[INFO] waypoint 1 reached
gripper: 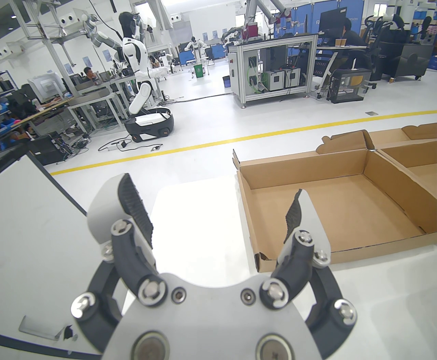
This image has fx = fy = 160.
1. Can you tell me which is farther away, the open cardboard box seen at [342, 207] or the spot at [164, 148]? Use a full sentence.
Between the open cardboard box seen at [342, 207] and the spot at [164, 148], the more distant from the lens is the spot at [164, 148].
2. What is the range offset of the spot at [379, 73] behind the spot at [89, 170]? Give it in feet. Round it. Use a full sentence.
The distance from the camera to the spot at [379, 73] minus the distance to the spot at [89, 170] comes out to 2 feet.
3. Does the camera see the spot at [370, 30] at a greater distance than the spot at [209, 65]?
no
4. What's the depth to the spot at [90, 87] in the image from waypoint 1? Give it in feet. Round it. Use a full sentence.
The range from the camera to the spot at [90, 87] in the image from waypoint 1 is 10 feet.
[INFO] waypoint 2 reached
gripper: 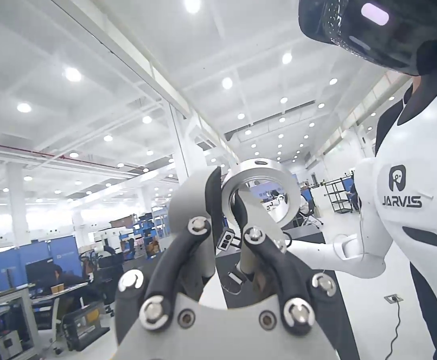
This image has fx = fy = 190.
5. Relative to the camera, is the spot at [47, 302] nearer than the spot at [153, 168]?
yes
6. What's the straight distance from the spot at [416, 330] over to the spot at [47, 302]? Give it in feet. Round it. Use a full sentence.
A string stretched from the spot at [416, 330] to the spot at [47, 302] would measure 13 feet.
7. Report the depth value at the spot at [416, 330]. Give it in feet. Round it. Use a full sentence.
The spot at [416, 330] is at a depth of 4 feet.
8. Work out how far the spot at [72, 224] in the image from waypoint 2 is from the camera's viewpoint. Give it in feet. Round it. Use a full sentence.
By my estimate, the spot at [72, 224] in the image from waypoint 2 is 22 feet from the camera.
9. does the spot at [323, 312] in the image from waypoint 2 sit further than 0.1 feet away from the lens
yes
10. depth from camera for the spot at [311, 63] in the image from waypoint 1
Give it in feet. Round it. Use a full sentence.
Looking through the camera, the spot at [311, 63] in the image from waypoint 1 is about 8 feet away.
